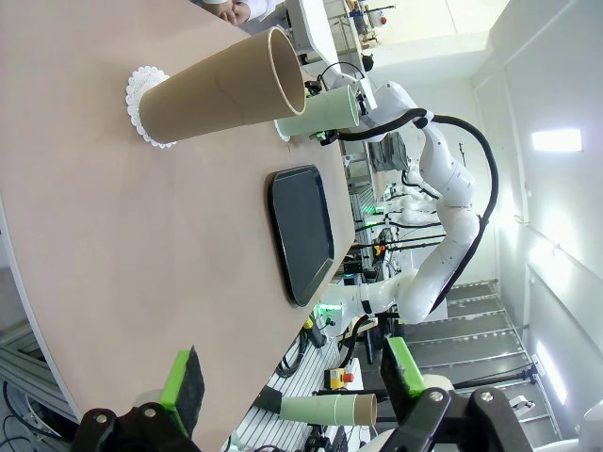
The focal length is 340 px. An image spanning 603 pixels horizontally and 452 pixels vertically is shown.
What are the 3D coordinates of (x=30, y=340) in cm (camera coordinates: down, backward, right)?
(33.1, -75.5, -80.6)

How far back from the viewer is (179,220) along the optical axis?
365 mm

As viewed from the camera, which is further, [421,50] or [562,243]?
[421,50]

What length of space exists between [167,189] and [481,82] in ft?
15.56

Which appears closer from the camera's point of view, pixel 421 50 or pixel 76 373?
pixel 76 373

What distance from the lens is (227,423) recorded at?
1.260 feet

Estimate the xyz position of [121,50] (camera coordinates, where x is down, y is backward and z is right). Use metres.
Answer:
(-0.188, -0.288, -0.187)

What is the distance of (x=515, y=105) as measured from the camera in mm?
3319

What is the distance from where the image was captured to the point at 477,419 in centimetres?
7.3

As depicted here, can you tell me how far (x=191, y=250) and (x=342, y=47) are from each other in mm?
3724

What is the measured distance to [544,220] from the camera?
312.6cm

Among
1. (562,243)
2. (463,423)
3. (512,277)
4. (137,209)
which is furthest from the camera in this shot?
(512,277)

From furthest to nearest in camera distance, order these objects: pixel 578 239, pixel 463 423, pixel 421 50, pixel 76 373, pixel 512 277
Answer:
pixel 512 277
pixel 421 50
pixel 578 239
pixel 76 373
pixel 463 423

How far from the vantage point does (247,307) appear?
48.1 centimetres

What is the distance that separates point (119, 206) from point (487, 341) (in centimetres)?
489.8

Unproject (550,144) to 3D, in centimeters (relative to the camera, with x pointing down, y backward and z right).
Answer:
(-84.9, -267.6, 249.5)

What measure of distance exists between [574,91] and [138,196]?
10.638ft

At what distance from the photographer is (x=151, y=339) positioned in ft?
0.98

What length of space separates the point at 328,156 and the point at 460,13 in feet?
13.22

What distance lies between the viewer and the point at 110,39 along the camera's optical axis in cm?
27.4

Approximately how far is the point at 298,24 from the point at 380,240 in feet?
6.45

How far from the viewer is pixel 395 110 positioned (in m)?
0.75

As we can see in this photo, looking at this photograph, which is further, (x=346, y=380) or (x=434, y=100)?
(x=434, y=100)
